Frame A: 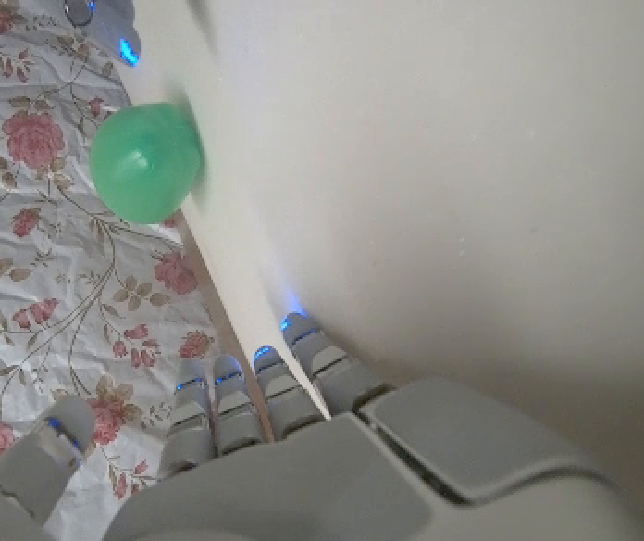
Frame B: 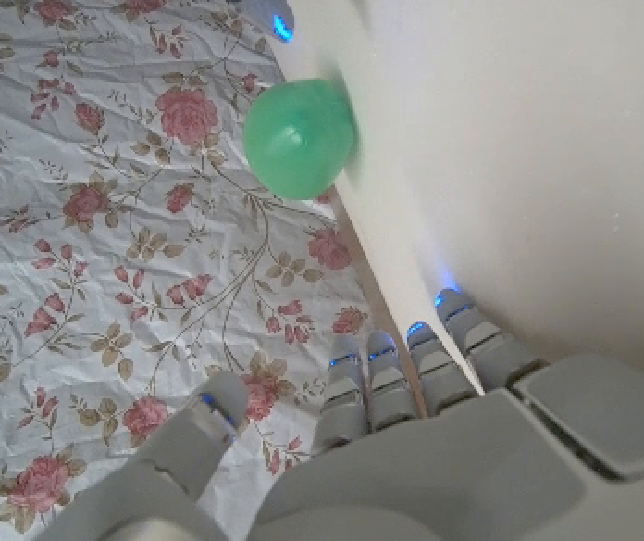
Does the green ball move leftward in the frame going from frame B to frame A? yes
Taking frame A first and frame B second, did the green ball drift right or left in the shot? right
